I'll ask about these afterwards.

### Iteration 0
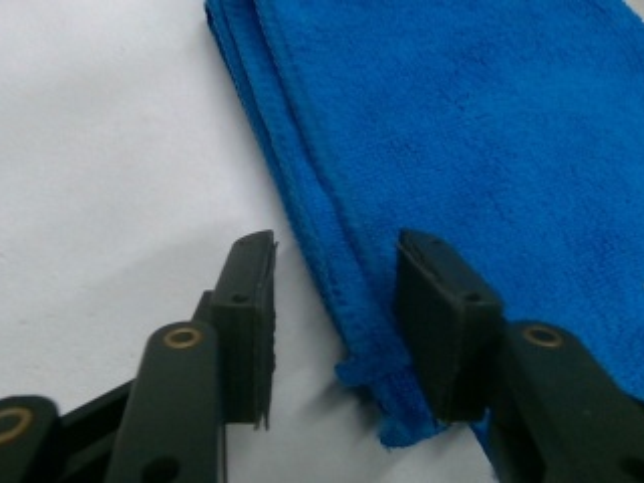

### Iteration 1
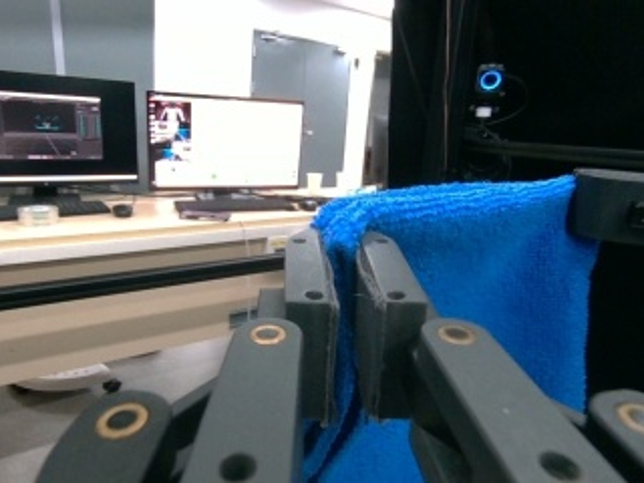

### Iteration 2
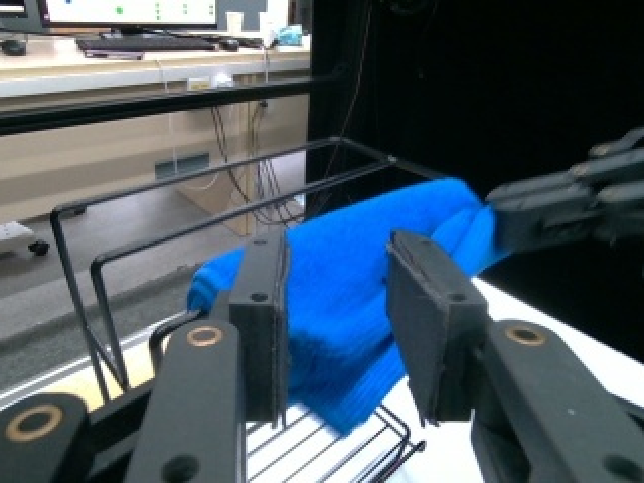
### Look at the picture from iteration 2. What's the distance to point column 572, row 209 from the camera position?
19.7 centimetres.

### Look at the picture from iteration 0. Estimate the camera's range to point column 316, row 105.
11.9 centimetres.

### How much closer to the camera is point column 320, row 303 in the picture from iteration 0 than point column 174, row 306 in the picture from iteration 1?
127.7 centimetres.

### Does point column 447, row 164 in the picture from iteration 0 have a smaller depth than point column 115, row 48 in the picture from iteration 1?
Yes.

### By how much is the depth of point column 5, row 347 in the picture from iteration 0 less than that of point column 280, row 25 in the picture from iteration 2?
191.4 centimetres.

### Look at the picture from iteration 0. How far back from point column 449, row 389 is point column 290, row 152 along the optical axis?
3.4 centimetres.

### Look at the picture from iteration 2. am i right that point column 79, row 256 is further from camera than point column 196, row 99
Yes.

